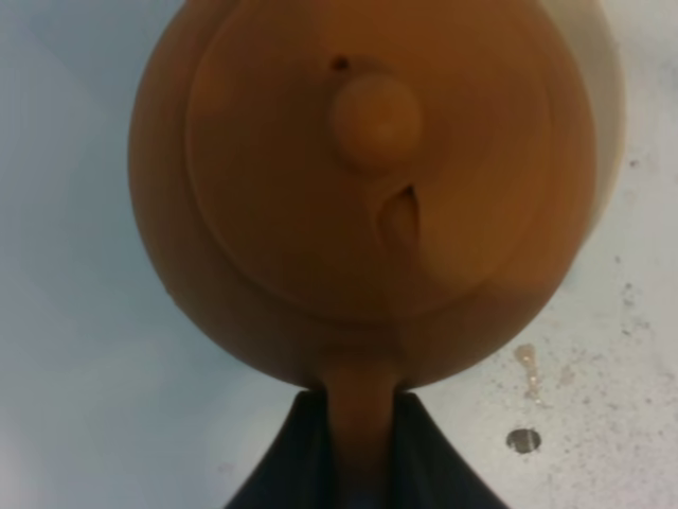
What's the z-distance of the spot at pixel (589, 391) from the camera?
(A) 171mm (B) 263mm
(A)
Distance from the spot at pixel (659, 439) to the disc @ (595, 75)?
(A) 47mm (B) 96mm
(B)
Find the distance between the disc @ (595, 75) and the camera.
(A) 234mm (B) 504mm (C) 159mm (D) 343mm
(C)
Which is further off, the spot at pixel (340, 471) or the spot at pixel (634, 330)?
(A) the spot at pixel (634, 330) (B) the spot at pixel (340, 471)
(A)
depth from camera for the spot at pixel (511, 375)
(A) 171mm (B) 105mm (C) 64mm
(A)
